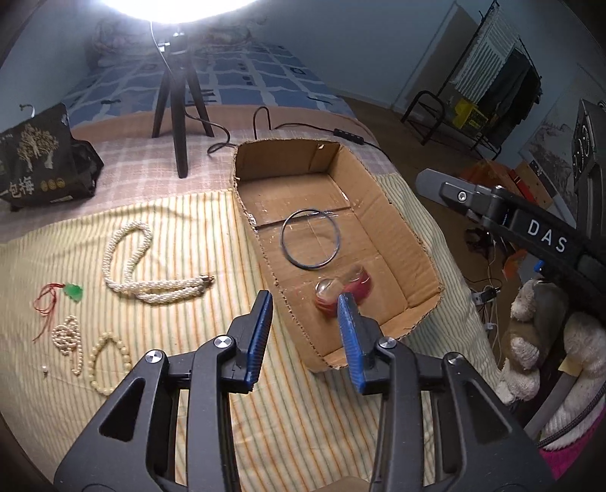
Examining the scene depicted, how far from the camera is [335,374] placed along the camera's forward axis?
208mm

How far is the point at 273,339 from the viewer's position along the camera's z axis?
212 millimetres

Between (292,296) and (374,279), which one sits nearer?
(292,296)

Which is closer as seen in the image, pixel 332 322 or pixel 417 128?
pixel 332 322

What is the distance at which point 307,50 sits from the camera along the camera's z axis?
121.2 centimetres

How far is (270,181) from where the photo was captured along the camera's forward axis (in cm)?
31.9

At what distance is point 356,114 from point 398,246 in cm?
149.8

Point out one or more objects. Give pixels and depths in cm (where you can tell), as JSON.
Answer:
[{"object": "open cardboard box", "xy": [382, 212], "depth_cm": 29.5}, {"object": "thick pearl necklace", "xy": [128, 265]}, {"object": "cream bead bracelet", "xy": [107, 360]}, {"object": "small pearl strand", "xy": [69, 339]}, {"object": "black tripod", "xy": [179, 114], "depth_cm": 24.7}, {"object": "dark snack bag", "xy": [41, 159]}]

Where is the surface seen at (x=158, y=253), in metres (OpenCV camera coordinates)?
(-0.158, 0.016, 0.221)

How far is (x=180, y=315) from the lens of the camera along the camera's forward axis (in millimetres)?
196

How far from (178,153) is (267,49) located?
110.0 cm

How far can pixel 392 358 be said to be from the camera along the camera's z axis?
0.222 feet

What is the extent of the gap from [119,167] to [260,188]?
0.757 feet

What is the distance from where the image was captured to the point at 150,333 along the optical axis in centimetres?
17.5

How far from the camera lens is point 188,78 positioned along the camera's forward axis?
240mm

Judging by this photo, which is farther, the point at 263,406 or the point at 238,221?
the point at 238,221

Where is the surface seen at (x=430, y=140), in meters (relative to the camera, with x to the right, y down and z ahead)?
(1.104, -0.850, 1.682)

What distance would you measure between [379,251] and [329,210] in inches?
3.51
